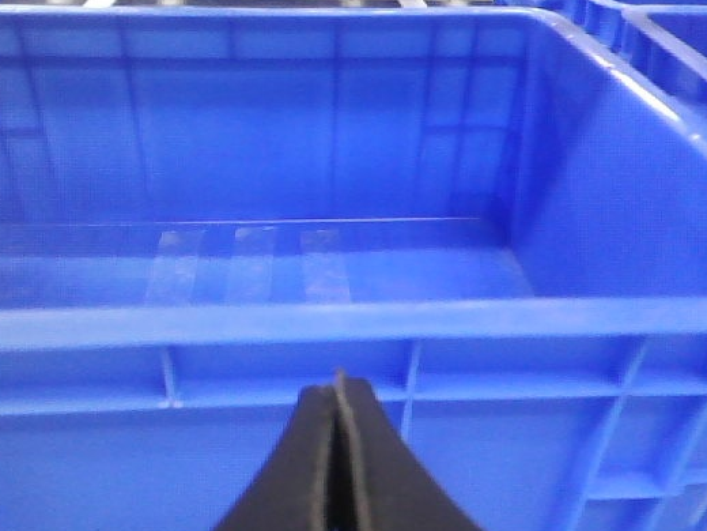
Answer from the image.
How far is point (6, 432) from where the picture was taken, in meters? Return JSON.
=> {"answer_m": 0.195}
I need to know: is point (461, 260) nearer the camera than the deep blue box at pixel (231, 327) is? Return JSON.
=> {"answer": false}
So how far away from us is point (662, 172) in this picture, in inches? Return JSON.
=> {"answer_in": 12.1}
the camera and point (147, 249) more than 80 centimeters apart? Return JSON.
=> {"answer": false}
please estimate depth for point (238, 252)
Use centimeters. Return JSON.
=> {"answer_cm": 48.5}
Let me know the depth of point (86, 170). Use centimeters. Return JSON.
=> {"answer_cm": 47.5}
